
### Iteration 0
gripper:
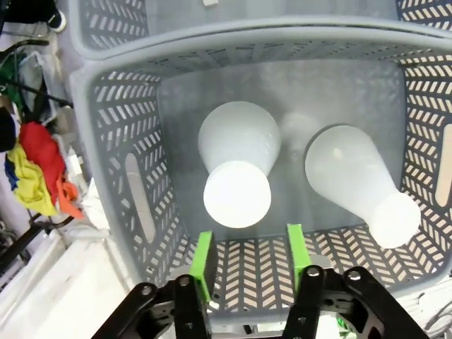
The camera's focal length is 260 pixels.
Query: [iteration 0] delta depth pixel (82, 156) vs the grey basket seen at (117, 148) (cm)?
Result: 105.1 cm.
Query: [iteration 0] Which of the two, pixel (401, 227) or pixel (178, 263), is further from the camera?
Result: Pixel (178, 263).

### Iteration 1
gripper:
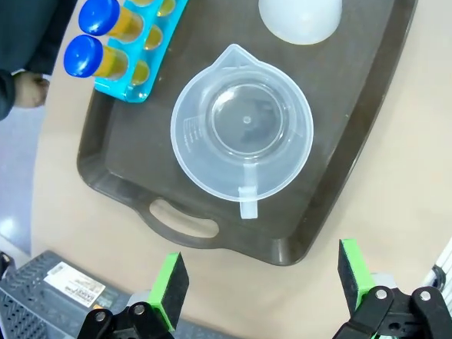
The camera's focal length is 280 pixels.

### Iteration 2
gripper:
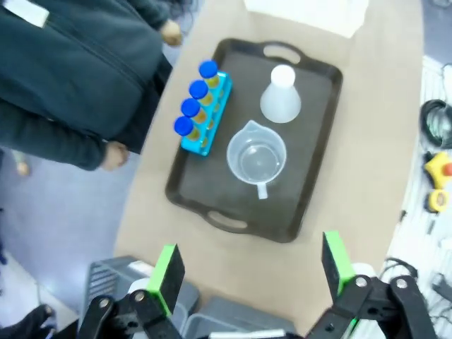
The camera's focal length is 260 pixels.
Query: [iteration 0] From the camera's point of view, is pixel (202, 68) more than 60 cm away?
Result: No.
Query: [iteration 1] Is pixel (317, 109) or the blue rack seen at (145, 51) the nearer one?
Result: The blue rack seen at (145, 51).
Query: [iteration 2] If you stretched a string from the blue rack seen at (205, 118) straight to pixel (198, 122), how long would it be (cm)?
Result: 1.8 cm.
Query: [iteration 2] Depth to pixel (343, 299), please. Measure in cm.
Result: 8.3 cm.
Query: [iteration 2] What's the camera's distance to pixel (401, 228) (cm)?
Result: 58.0 cm.
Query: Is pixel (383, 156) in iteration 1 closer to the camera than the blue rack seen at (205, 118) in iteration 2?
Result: Yes.
